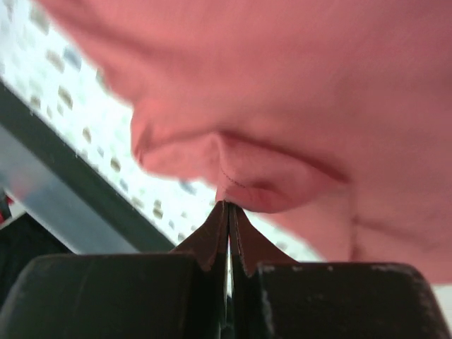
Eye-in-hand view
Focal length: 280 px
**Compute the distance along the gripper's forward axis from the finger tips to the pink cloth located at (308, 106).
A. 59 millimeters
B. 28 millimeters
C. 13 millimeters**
B.

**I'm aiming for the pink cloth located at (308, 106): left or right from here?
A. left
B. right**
B.

